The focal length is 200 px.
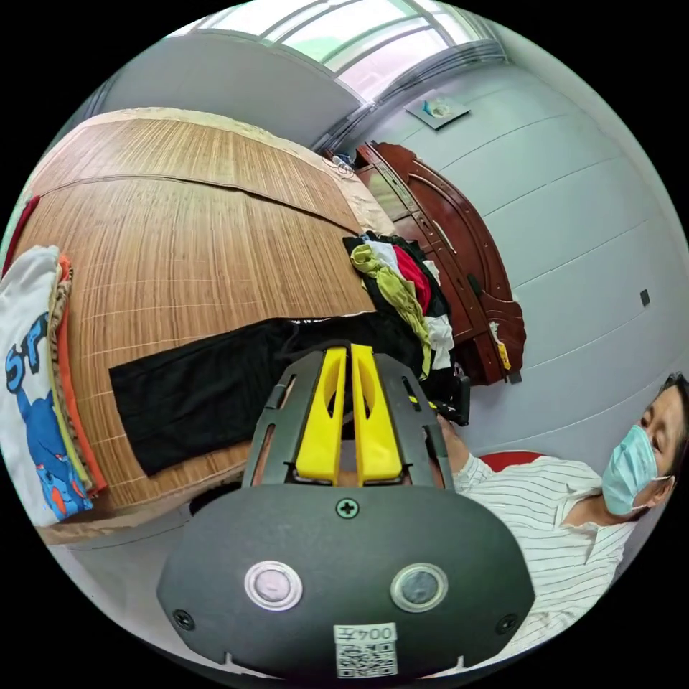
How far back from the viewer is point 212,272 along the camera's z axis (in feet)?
1.43

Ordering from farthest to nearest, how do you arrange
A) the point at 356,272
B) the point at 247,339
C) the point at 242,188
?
the point at 356,272 → the point at 242,188 → the point at 247,339

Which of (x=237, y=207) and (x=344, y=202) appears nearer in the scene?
(x=237, y=207)

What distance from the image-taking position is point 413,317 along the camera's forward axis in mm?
984

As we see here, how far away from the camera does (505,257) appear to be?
1.28 meters

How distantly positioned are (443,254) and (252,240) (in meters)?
1.42

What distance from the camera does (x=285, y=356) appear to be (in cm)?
48.8

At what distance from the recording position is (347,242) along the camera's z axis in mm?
969

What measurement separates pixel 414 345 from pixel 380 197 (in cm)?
150.1

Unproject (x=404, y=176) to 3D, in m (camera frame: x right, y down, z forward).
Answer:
(0.553, -1.726, 1.528)

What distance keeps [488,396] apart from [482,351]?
1.752 ft

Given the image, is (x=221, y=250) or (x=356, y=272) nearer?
(x=221, y=250)

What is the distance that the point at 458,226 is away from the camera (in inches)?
54.84

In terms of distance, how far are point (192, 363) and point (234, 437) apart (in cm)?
17.4

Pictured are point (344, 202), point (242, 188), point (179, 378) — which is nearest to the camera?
point (179, 378)

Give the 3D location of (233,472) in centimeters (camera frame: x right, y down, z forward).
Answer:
(-23.2, 24.5, 32.4)

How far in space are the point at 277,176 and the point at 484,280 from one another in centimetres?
162.6

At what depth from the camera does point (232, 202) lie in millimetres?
536

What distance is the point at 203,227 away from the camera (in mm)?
439

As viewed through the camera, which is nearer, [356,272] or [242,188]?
[242,188]

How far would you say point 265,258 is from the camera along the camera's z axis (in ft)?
1.91

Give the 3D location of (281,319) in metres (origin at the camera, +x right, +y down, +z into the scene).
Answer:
(-0.181, -0.082, 0.523)

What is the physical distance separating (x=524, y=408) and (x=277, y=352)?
6.806ft
